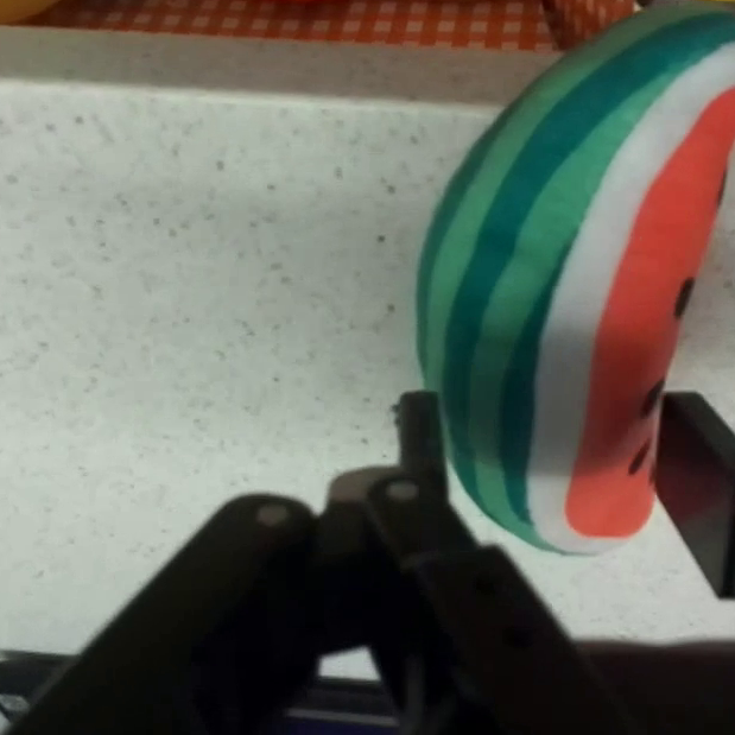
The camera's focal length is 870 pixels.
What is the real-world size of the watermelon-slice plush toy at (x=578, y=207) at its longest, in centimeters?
10.5 centimeters.

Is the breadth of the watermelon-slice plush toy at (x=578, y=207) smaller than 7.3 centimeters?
Yes.

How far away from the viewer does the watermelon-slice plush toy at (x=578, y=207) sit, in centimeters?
14.2 centimeters.

